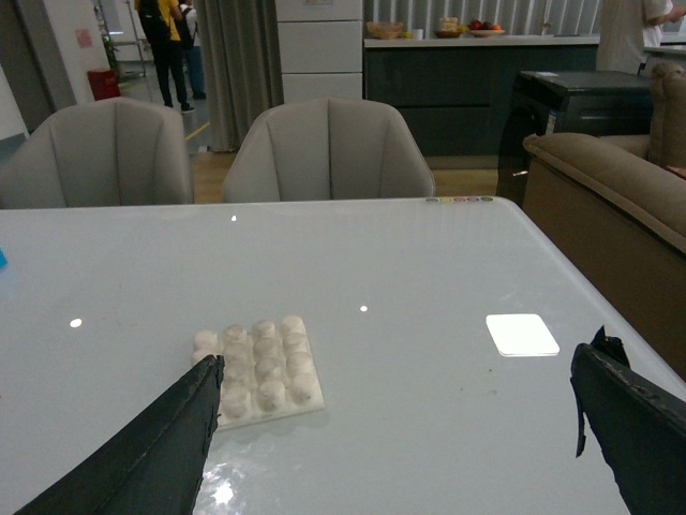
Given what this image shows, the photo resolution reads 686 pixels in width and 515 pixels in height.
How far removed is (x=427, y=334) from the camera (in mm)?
520

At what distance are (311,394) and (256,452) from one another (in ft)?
0.261

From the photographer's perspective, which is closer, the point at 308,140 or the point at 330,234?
the point at 330,234

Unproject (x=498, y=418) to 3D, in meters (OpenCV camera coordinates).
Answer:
(0.150, 0.151, 0.410)

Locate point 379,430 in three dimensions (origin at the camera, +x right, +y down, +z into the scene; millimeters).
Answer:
(34, 157, 399)

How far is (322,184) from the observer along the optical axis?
3.400 ft

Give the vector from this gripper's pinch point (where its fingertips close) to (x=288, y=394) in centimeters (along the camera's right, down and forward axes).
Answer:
(-6.3, 11.1, 33.4)

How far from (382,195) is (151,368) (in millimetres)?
693

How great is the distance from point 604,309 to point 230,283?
51.0cm

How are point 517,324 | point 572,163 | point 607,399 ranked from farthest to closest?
point 572,163, point 517,324, point 607,399

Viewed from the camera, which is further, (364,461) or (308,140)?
(308,140)

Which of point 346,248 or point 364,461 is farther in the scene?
point 346,248

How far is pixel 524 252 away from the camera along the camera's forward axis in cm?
69.4

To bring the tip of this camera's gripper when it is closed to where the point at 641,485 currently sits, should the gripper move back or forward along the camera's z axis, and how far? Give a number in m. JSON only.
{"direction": "back", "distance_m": 0.021}

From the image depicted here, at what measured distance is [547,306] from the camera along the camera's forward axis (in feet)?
1.855

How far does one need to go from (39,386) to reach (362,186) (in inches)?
30.04

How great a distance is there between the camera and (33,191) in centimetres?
100.1

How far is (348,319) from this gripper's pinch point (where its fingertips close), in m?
0.448

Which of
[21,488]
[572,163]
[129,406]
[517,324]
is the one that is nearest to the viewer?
[21,488]

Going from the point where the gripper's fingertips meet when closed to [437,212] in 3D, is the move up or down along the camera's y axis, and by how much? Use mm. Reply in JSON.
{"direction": "up", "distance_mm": 119}

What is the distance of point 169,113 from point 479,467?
0.983 metres

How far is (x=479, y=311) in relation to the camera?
0.558 meters

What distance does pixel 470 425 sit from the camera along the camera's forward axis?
403 millimetres

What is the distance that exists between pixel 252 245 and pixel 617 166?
1.114m

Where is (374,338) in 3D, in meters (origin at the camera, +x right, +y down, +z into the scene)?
(0.037, 0.091, 0.512)

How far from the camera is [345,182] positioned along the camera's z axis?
1.035m

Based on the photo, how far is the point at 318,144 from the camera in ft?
3.329
